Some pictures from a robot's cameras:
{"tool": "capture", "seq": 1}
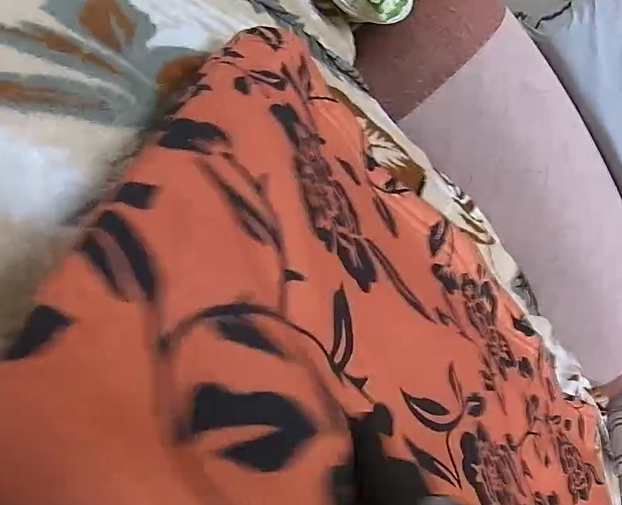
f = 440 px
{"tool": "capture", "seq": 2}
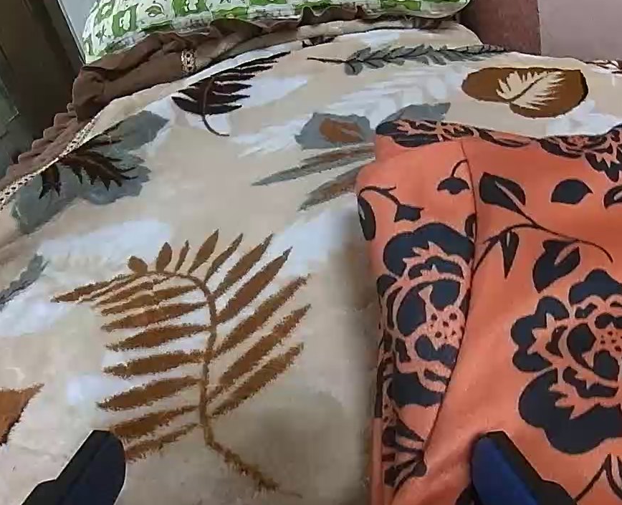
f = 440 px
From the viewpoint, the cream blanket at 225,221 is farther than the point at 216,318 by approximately 2.6 inches.
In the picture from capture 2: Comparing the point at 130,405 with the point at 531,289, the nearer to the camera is the point at 531,289.
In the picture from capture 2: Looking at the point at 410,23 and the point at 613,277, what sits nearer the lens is the point at 613,277.
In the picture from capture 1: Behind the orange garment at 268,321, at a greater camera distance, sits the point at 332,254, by 2.0 inches.
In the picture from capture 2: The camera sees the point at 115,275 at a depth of 10.1 inches.
